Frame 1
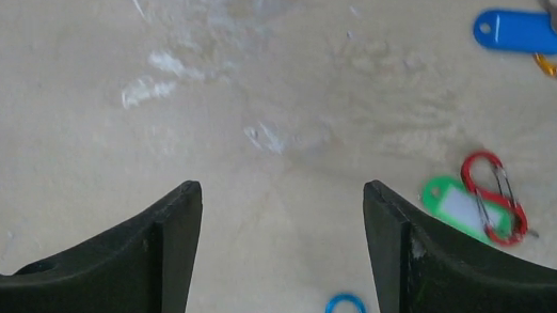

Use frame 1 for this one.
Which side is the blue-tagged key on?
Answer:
right
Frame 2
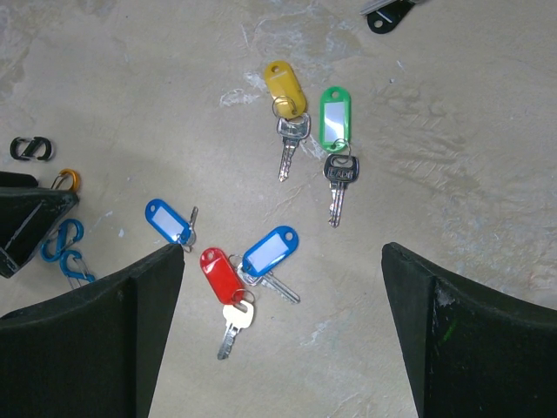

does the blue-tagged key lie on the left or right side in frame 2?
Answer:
left
